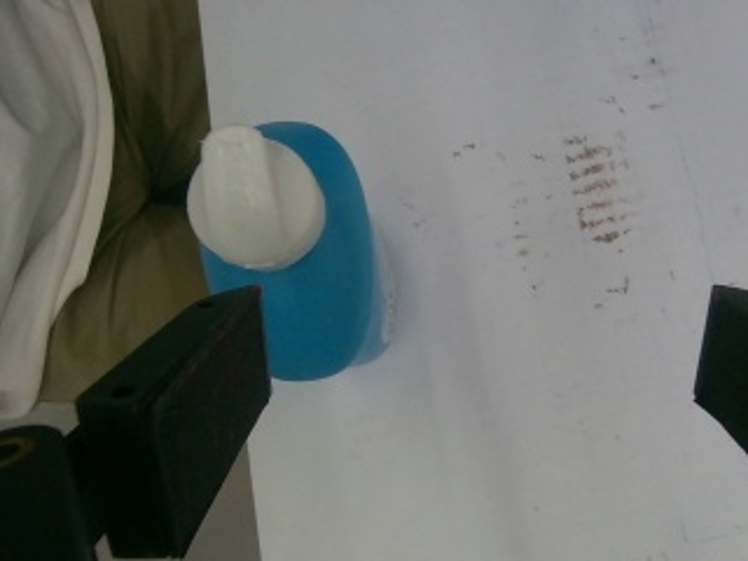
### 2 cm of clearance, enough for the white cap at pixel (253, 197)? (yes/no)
No

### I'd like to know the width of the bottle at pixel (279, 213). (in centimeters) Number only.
5.0

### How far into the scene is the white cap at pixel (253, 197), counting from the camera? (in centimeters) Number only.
12.3

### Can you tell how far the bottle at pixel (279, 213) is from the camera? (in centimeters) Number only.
12.6

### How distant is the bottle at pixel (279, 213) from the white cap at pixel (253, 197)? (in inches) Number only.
0.3

